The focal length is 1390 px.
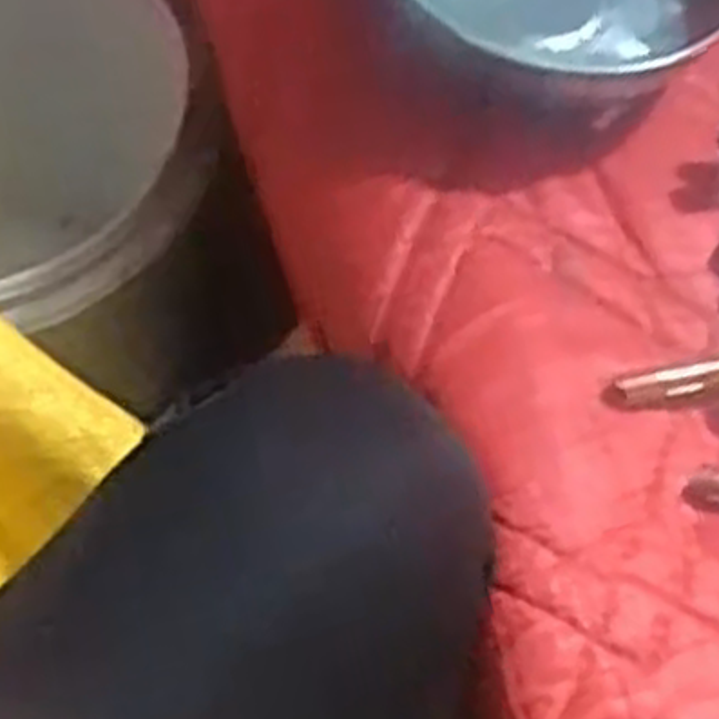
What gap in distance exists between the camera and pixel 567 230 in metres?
0.466

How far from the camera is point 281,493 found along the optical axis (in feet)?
1.278

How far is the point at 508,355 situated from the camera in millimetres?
433

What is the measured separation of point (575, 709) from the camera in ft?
1.260

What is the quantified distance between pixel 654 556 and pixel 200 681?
5.46 inches

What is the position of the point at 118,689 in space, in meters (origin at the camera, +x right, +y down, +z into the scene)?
(-0.066, 0.092, 0.392)

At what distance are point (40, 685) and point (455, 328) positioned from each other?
0.540 feet

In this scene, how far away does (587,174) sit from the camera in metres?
0.477

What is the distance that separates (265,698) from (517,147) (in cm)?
20.4

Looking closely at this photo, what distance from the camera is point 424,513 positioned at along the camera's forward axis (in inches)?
15.59

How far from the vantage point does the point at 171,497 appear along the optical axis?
0.380 meters

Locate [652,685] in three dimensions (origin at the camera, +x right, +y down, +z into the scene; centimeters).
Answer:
(8.4, 9.3, 38.8)

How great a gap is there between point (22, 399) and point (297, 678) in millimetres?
187

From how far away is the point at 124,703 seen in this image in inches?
15.46

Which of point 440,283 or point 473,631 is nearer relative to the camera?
point 473,631

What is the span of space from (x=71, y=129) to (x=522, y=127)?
449mm

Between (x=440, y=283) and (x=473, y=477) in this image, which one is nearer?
(x=473, y=477)

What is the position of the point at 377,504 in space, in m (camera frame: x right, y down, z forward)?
(0.005, 0.041, 0.394)

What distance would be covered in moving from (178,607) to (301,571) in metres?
0.035

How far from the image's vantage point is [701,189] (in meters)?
0.473
